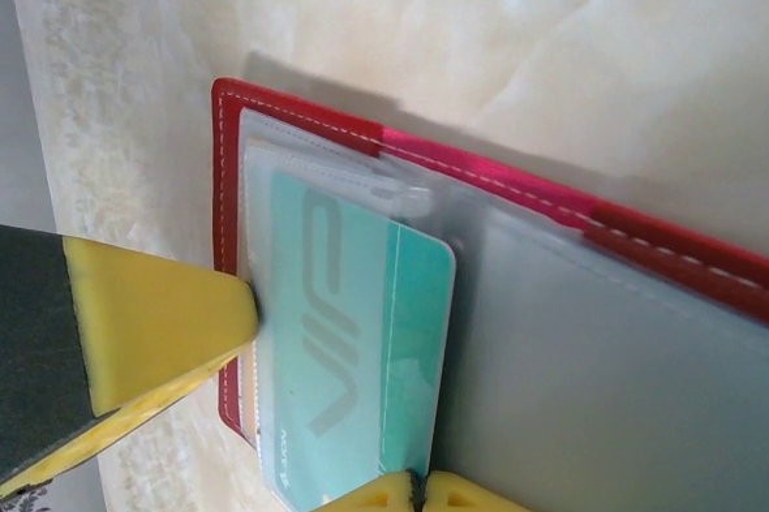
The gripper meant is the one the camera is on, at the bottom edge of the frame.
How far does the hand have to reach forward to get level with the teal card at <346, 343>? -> In the gripper's forward direction, the gap from the tips to the teal card at <346, 343> measures 20 millimeters.
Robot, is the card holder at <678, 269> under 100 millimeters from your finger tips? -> yes
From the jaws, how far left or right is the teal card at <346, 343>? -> Measured left/right from the fingertips, the teal card at <346, 343> sits 15 millimeters left.
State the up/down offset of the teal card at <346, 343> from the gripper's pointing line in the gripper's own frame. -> In the tool frame, the up-or-down offset from the tool line to the teal card at <346, 343> is 22 millimeters up.
